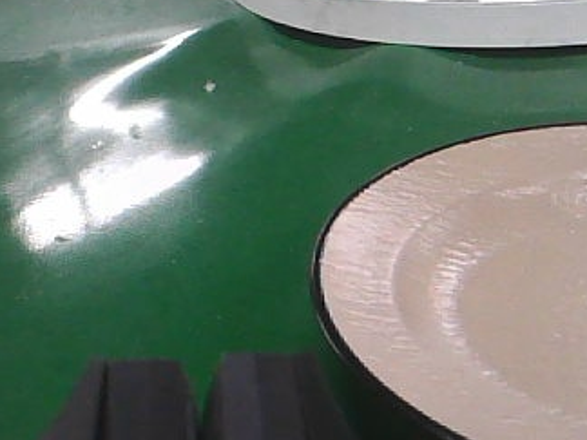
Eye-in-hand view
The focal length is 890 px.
In camera coordinates, the surface at (488,114) has a depth of 53.4 centimetres.
As the crow flies, the surface at (522,113) to the surface at (198,178) is 19.0 centimetres.
The vector from the surface at (323,192) to the surface at (339,191) has a length of 0.9 centimetres.
